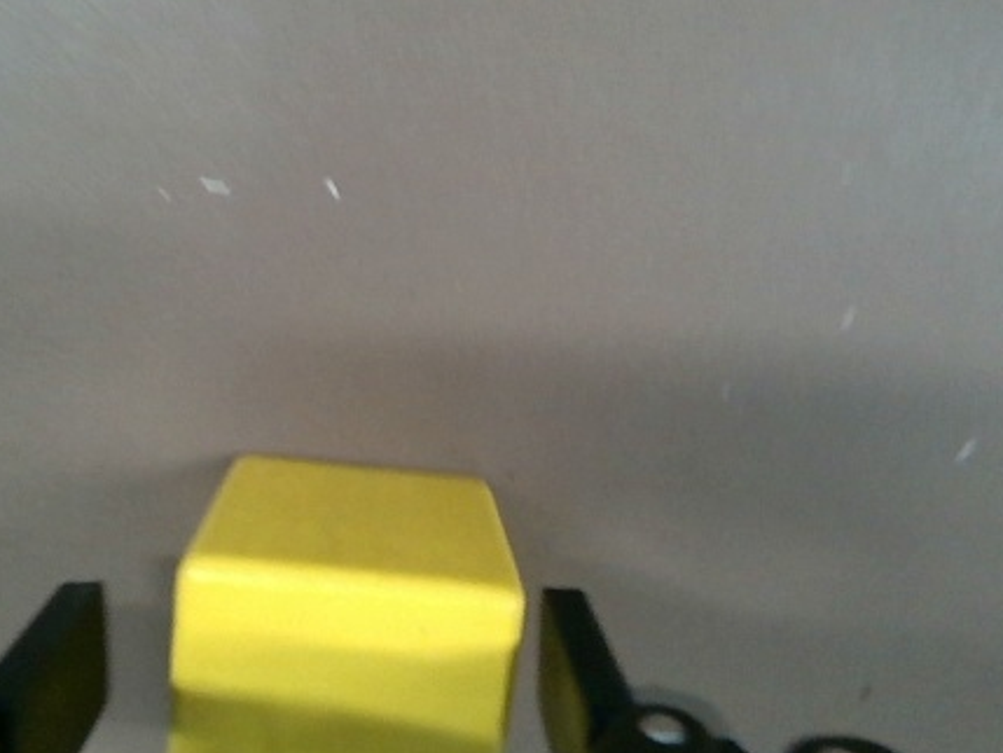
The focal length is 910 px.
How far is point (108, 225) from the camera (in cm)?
16.7
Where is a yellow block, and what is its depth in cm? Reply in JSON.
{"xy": [349, 597], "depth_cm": 13.1}
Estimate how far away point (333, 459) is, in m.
0.173
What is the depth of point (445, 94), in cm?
16.2
